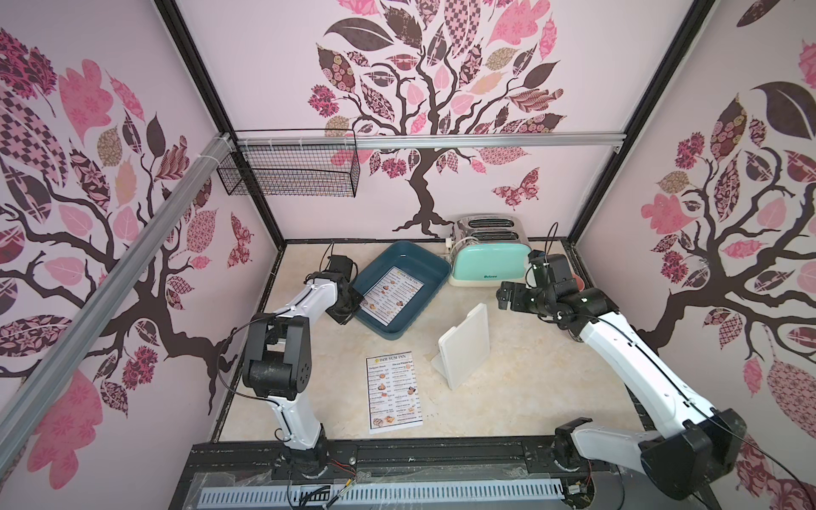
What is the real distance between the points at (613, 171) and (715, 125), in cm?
32.4
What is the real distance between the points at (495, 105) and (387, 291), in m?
0.667
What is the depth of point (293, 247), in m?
1.231
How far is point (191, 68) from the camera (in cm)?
76.4
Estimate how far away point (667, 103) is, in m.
0.841
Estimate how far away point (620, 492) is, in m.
0.709
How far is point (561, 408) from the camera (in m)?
0.834
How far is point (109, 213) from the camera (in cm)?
57.0
